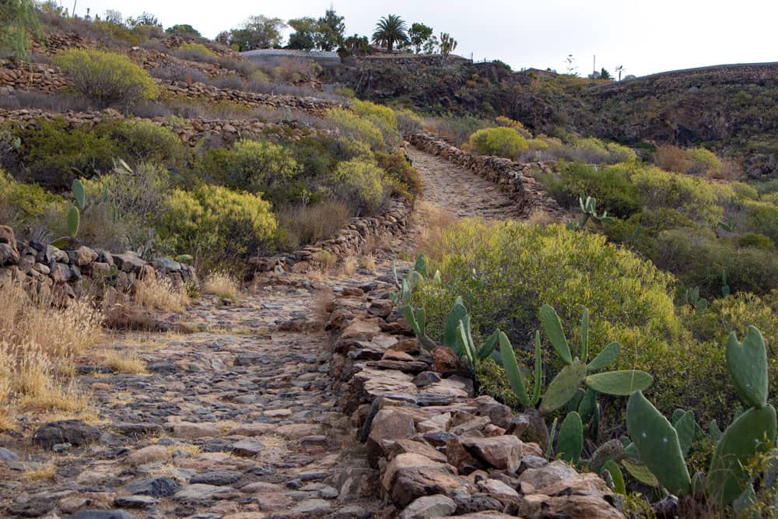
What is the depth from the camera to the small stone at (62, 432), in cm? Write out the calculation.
Edge pixels: (32, 438), (100, 432)
Physical size across the view: about 40.5 cm
Size in the image = sqrt((100 - 32)^2 + (438 - 432)^2) = 68 px
Focal length: about 620 px
Distance from the camera = focal length * physical size / size in the image = 620 * 40.5 / 68 = 369.3 cm
